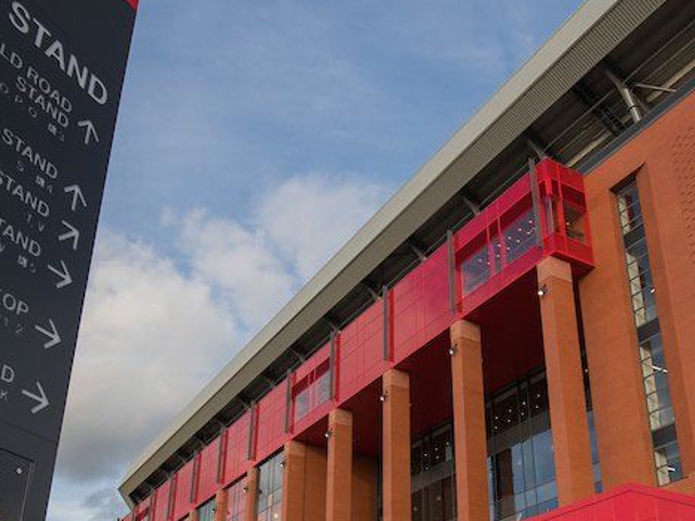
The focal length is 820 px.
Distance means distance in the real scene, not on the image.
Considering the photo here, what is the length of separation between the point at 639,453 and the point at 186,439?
41.6 metres

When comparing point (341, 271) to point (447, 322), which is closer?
point (447, 322)

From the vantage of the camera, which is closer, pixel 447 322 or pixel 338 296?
pixel 447 322

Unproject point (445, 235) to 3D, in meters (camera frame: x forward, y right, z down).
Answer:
(38.26, 4.57, -0.92)

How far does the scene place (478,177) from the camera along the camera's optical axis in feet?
119

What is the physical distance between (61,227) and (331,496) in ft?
108

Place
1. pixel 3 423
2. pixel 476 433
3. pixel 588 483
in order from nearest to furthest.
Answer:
1. pixel 3 423
2. pixel 588 483
3. pixel 476 433

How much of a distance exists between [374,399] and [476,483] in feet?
33.7

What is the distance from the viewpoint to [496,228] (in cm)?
3121

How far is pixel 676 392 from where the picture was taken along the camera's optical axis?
78.5 feet

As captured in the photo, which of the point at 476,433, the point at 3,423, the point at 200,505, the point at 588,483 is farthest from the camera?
the point at 200,505

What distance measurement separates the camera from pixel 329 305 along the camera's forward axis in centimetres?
4323

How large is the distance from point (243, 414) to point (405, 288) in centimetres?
1868

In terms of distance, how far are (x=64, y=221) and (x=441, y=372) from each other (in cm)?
3101

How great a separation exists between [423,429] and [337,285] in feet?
28.3

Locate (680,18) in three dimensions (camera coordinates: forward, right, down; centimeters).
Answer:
(3048, 1186, -834)

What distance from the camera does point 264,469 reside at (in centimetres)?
4527

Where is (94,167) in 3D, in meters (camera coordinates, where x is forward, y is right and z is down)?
(5.24, -1.56, -0.54)

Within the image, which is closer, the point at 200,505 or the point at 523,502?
the point at 523,502

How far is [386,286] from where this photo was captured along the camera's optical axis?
40.0 meters

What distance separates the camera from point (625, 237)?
28.2 metres

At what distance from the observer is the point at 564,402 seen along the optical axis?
2529cm

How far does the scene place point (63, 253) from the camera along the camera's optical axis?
4.78 metres
